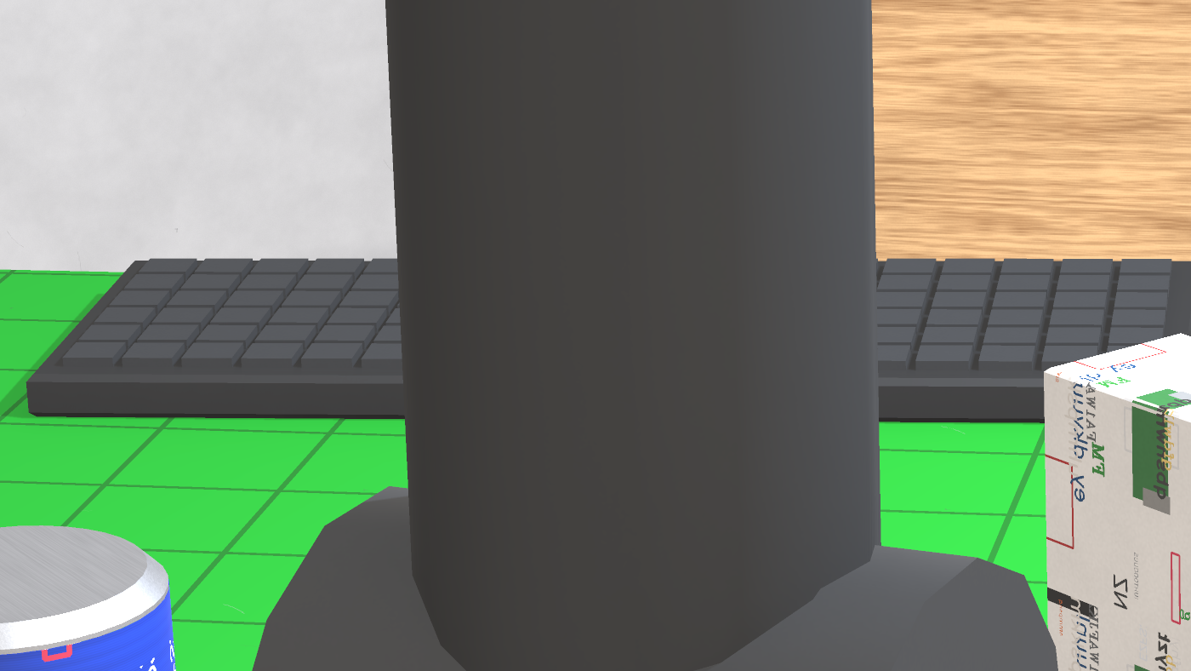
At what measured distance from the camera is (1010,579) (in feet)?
2.142

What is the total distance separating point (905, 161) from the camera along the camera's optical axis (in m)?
2.180

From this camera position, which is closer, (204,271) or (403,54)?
(403,54)

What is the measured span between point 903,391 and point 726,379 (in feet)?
2.490

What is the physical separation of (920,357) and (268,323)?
8.38 inches

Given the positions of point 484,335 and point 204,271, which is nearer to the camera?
point 484,335

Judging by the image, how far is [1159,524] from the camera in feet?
2.839

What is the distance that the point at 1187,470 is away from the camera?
2.807 ft

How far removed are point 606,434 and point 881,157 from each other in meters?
1.578

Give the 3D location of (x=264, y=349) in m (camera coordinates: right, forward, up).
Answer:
(-0.103, 1.417, -0.004)

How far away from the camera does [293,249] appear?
402.4 cm

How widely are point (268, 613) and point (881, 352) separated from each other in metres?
0.239

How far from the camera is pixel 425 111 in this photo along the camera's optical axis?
0.618m

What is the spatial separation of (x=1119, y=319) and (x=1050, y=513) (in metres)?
0.521

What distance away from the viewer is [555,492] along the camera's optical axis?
619mm

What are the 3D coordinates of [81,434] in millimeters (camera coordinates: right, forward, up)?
(-158, 1398, -30)

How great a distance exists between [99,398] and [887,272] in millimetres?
258

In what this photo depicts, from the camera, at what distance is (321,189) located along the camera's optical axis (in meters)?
4.024

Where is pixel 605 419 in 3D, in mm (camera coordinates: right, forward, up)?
(1, 613, -11)

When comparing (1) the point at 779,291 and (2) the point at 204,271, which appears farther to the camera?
(2) the point at 204,271

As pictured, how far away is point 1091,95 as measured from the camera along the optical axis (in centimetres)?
214.8
